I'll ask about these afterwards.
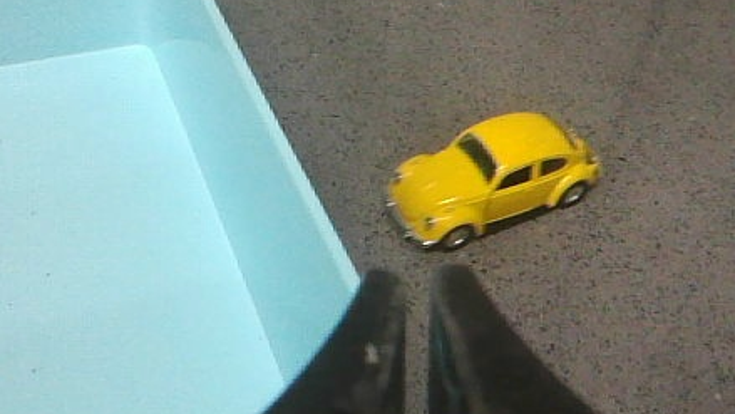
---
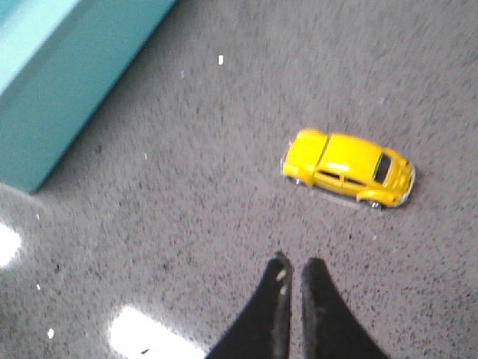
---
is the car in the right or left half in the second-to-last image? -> right
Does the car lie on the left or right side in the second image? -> right
